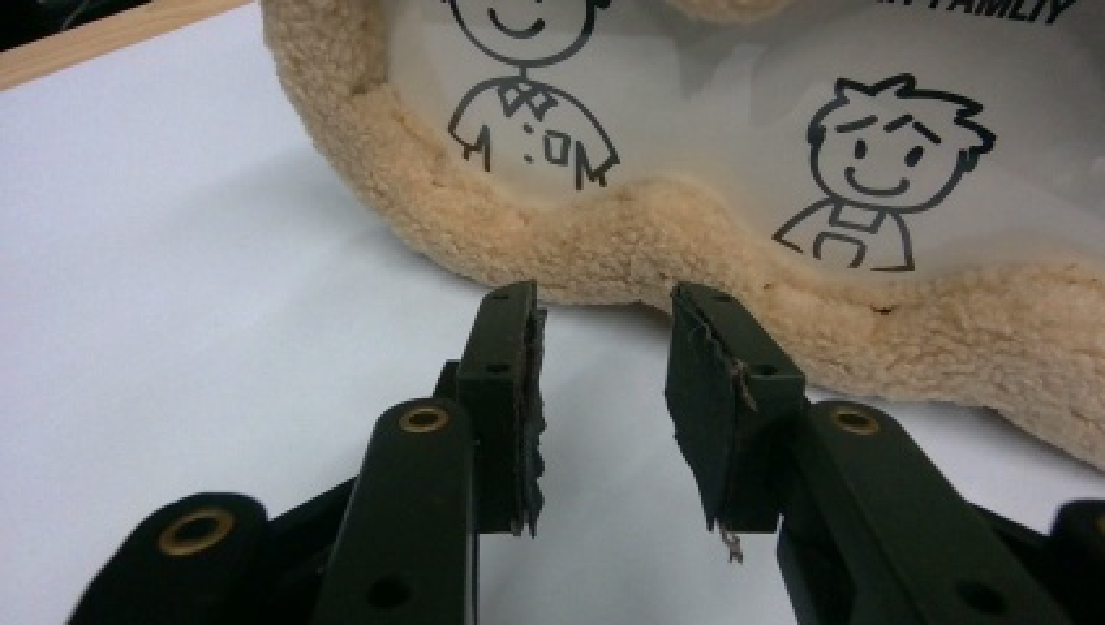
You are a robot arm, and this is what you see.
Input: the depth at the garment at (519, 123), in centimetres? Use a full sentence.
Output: The estimated depth of the garment at (519, 123) from the camera is 14.0 cm.
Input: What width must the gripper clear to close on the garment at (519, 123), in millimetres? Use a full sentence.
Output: The garment at (519, 123) is roughly 24 mm across.
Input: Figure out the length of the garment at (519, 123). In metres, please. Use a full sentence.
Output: At its longest, the garment at (519, 123) measures roughly 0.040 m.
